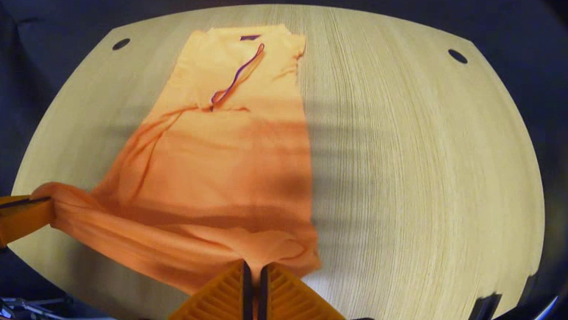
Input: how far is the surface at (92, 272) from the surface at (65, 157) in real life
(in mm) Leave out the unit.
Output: 225
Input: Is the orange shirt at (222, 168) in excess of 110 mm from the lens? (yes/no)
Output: yes
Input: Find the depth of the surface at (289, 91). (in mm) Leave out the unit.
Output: 319
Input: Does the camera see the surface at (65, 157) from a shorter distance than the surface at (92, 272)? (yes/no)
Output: no
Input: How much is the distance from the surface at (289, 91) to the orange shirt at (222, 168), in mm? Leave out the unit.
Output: 155
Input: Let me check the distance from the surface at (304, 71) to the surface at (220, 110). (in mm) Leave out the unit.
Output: 159
